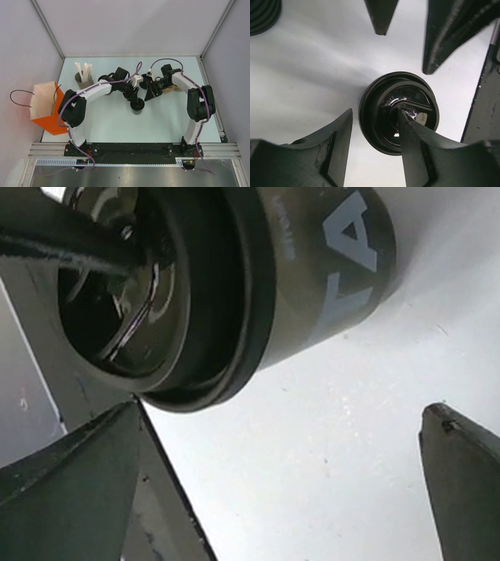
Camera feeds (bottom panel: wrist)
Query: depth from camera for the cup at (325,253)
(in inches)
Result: Looks like 7.1 in.
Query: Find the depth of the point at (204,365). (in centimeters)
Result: 16.7 cm from the camera.
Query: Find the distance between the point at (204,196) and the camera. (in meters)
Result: It's roughly 0.154 m from the lens.
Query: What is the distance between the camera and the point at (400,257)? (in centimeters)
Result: 22.4 cm from the camera.
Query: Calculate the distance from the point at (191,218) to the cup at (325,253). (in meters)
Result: Straight line: 0.048 m.
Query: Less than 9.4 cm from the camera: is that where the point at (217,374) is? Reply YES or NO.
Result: NO.
